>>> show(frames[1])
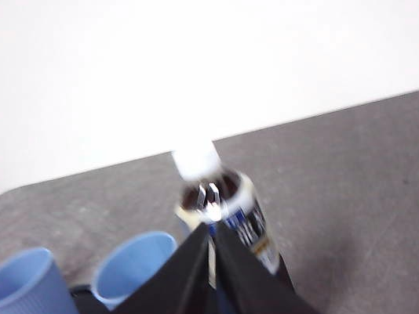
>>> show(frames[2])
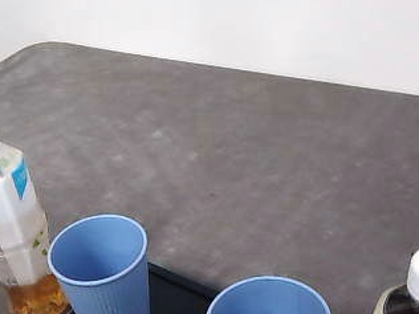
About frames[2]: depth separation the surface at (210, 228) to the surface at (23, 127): 23 centimetres
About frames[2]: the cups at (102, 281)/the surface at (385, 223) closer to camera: the cups at (102, 281)
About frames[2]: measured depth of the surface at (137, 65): 100 centimetres
